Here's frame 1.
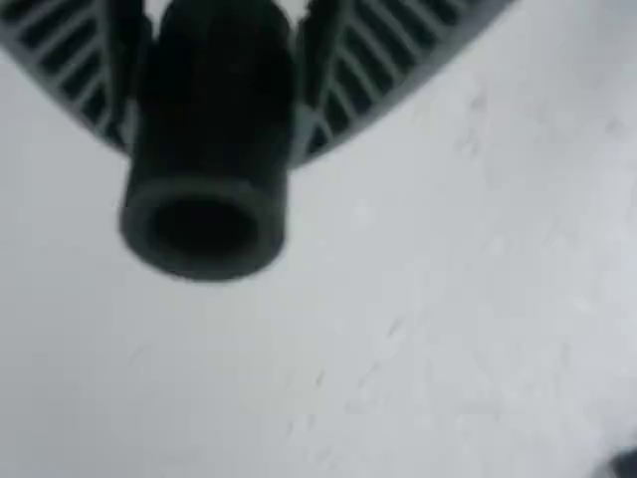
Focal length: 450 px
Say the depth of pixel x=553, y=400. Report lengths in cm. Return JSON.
{"answer_cm": 26.6}
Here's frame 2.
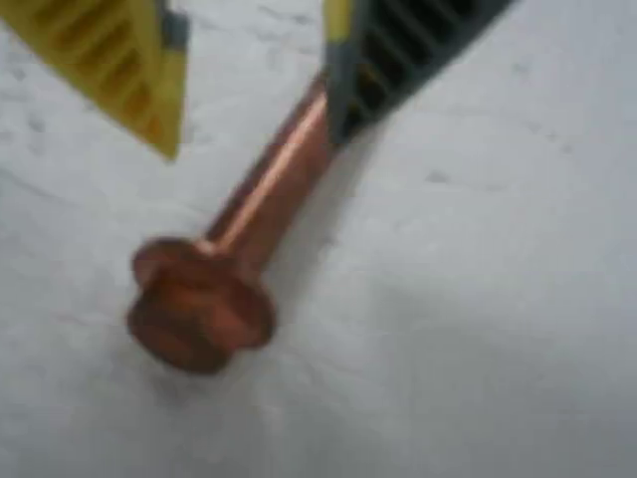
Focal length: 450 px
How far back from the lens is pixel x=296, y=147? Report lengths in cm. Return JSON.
{"answer_cm": 11.1}
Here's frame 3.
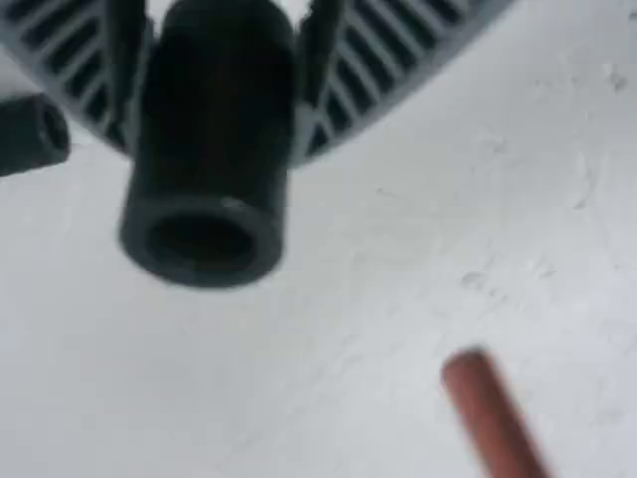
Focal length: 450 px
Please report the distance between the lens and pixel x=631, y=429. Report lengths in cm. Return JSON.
{"answer_cm": 19.0}
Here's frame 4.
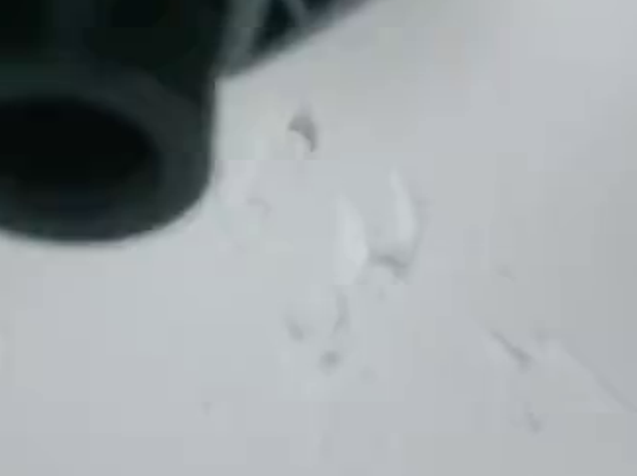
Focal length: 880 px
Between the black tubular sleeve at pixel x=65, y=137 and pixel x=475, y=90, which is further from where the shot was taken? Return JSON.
{"answer": "pixel x=475, y=90"}
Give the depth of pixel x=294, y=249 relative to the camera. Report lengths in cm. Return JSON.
{"answer_cm": 22.1}
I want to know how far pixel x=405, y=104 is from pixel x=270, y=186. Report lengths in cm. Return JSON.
{"answer_cm": 3.8}
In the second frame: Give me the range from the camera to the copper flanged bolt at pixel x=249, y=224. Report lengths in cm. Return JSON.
{"answer_cm": 10.9}
